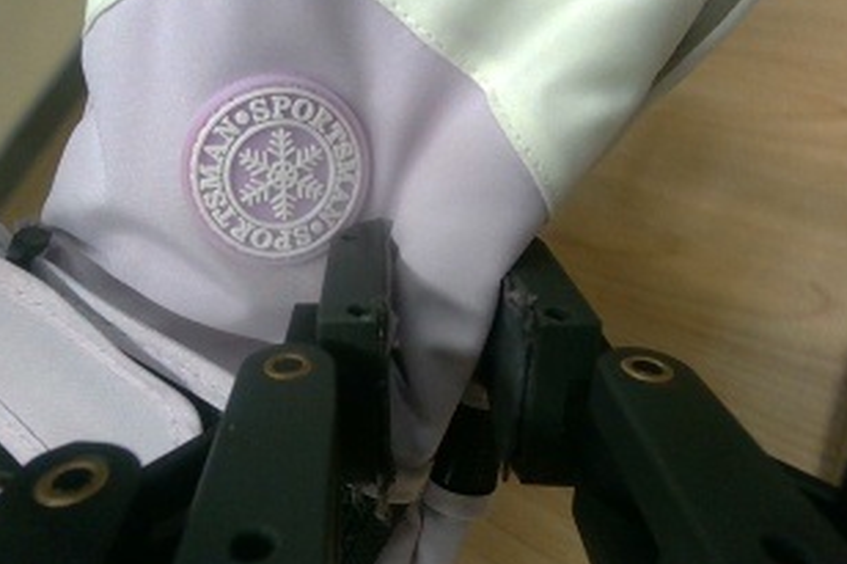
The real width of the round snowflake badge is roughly 2.3 centimetres.
